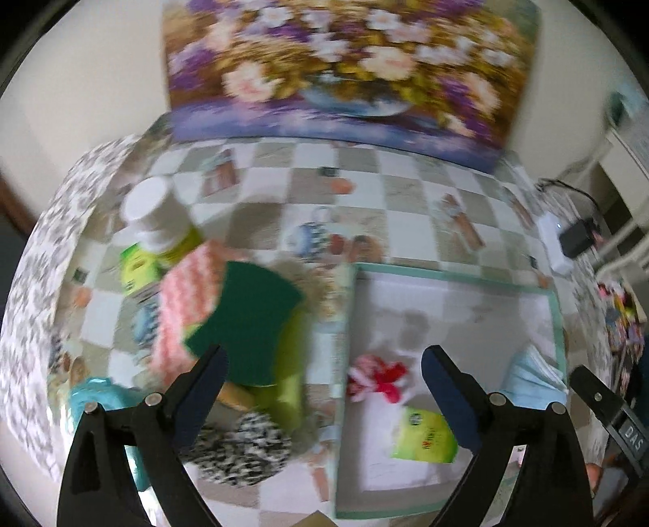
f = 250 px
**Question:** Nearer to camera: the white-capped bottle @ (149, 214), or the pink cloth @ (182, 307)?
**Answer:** The white-capped bottle is closer to the camera.

